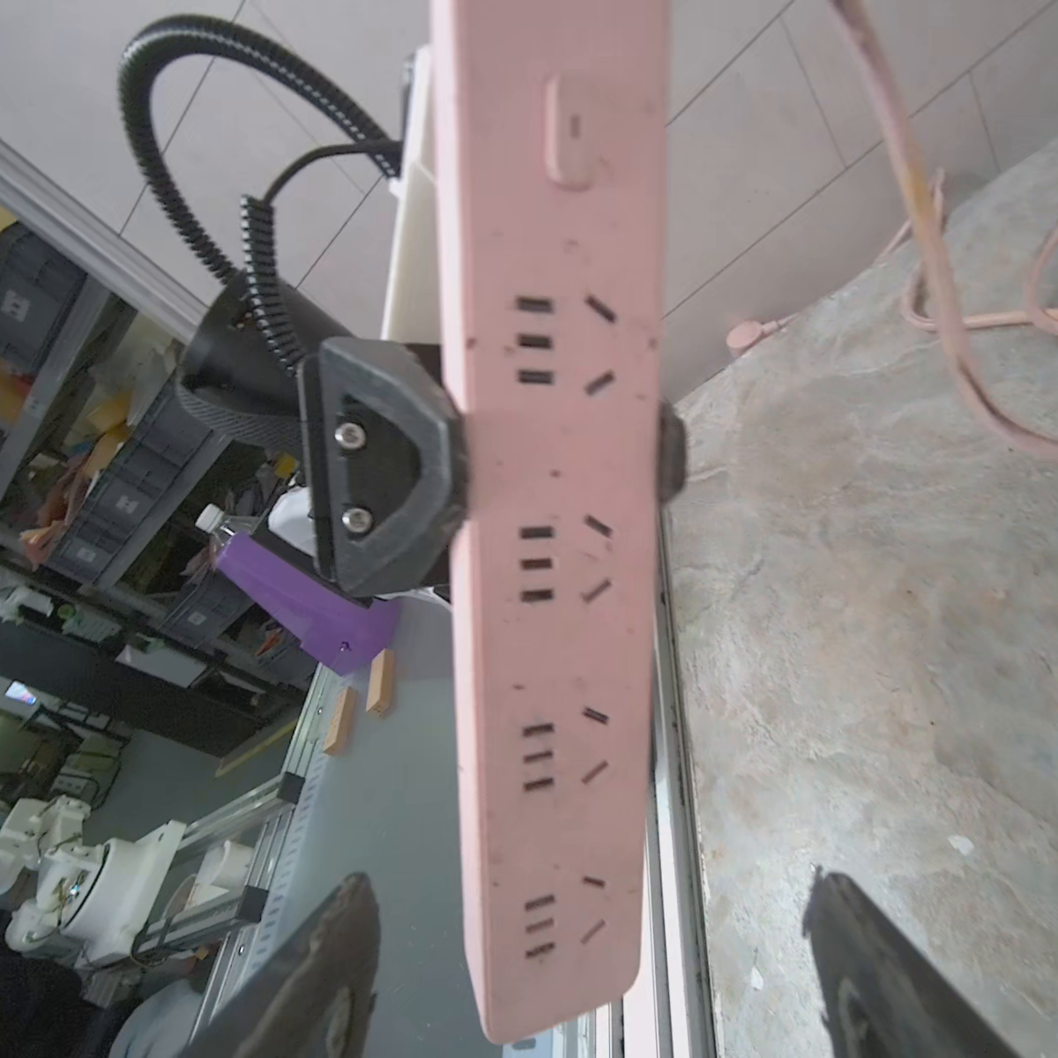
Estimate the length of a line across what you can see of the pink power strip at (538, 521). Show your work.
Real size ~ 4.2 cm
Endpoints: (466, 521), (655, 521)
Size in the image = 655 - 466 = 189 px
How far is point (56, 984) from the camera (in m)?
0.677
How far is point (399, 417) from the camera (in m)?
0.129
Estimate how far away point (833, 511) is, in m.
0.389
